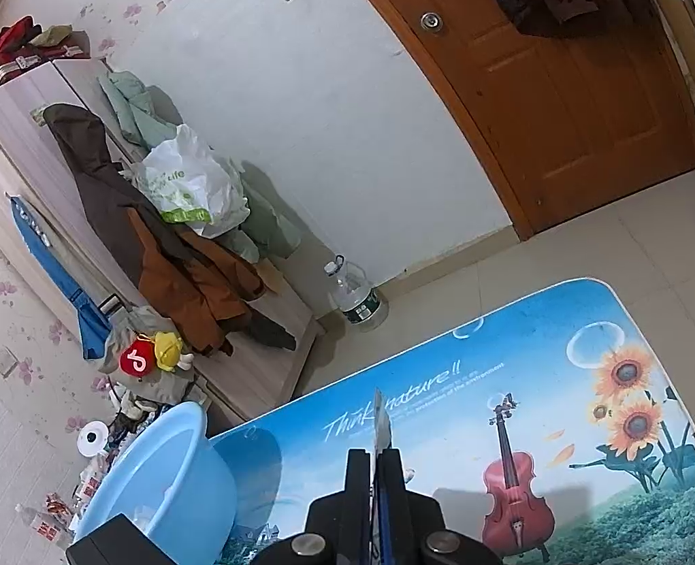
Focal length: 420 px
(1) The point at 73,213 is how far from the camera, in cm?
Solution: I'd estimate 108.7cm.
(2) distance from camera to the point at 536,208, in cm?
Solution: 147.0cm from the camera.
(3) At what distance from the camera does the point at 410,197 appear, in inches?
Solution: About 62.7in.
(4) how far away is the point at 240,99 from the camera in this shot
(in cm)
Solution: About 149.6cm.
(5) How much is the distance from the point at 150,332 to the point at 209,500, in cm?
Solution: Estimated: 92.5cm.
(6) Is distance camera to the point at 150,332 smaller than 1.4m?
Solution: Yes
